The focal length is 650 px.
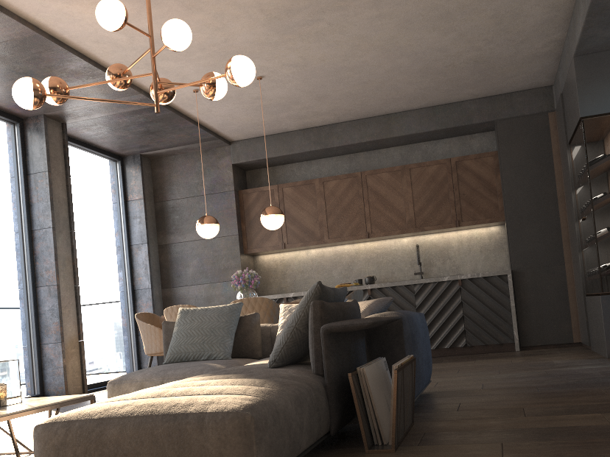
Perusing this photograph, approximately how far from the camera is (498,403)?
375cm

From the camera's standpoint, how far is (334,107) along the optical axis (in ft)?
25.7

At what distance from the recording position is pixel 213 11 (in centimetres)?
525

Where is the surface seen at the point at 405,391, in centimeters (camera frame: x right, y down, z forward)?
(48, 77, 303)

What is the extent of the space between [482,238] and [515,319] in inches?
48.1

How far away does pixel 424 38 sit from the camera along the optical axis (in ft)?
20.1

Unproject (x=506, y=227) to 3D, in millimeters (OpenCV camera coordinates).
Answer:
(2388, -6, 7709)

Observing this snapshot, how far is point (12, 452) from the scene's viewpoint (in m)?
3.49

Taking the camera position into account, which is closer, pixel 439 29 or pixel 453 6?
pixel 453 6

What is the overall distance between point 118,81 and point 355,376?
2739 mm

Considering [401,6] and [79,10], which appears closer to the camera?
[79,10]

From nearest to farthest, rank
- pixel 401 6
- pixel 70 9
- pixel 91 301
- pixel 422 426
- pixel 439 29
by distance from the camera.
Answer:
pixel 422 426 → pixel 70 9 → pixel 401 6 → pixel 439 29 → pixel 91 301

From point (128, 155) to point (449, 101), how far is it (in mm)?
4235

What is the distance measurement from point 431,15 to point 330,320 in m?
3.58

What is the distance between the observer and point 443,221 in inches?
318

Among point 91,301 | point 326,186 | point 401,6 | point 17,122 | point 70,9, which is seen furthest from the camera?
point 326,186

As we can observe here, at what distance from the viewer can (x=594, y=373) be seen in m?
4.72

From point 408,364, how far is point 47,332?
4865 millimetres

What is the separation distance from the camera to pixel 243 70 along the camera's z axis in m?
4.09

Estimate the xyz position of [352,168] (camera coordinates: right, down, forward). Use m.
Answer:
(0.64, -0.79, 8.83)

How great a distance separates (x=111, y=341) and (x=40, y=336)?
1.37 metres

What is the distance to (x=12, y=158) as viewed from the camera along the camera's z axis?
6884 millimetres

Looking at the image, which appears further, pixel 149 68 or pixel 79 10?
pixel 149 68
